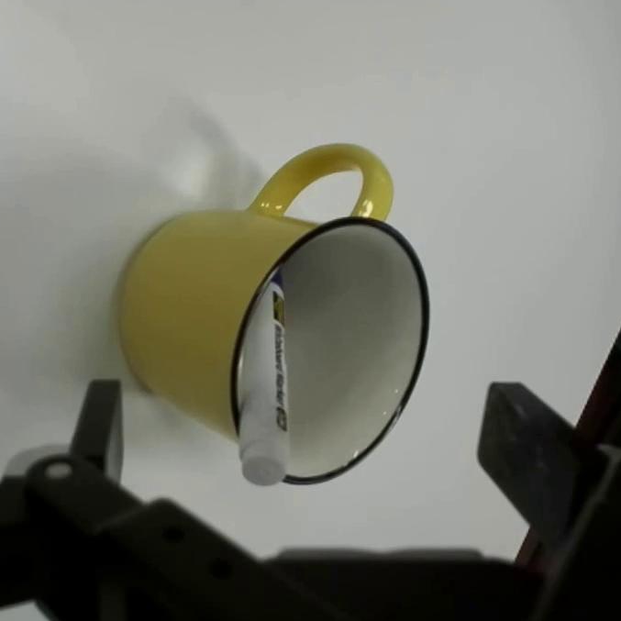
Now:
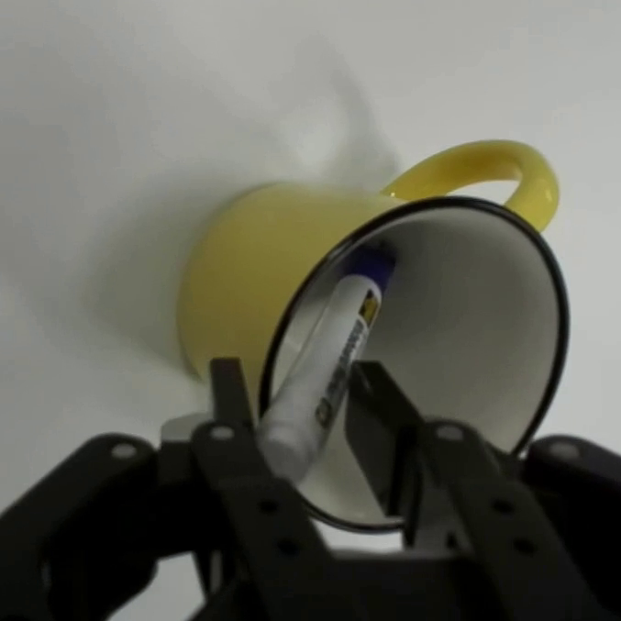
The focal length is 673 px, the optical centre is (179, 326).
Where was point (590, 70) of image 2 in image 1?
[378, 45]
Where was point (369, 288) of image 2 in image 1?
[275, 293]
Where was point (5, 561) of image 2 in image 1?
on the gripper
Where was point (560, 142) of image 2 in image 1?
[372, 108]
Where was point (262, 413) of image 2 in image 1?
[238, 432]
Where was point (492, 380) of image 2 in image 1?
[382, 330]
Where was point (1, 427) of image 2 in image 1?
hidden
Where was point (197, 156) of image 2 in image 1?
[101, 218]
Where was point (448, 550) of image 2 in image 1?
on the gripper
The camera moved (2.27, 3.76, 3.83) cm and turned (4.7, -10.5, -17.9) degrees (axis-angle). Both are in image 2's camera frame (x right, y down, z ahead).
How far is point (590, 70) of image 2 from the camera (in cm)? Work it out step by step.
In image 1: (378, 45)
Lens distortion: small
With the camera's turn undone = (378, 45) rotated by (-4.7, 10.5, 17.9) degrees = (587, 184)
Parallax in y = 184 - 70 = 114 px
Pixels from centre = 184 - 326 = -142 px
Depth = (focal length × move down - pixels from centre × move ahead) / parallax = (673 × 3.76 - (-142) × 3.83) / 114 = (2530.48 - (-543.86)) / 114 = 3074.34 / 114 = 27.0 cm
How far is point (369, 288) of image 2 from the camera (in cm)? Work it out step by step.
In image 1: (275, 293)
Lens distortion: small
With the camera's turn undone = (275, 293) rotated by (-4.7, 10.5, 17.9) degrees = (401, 400)
Parallax in y = 400 - 288 = 112 px
Pixels from centre = 400 - 326 = 74 px
Depth = (focal length × move down - pixels from centre × move ahead) / parallax = (673 × 3.76 - 74 × 3.83) / 112 = (2530.48 - 283.42) / 112 = 2247.06 / 112 = 20.1 cm
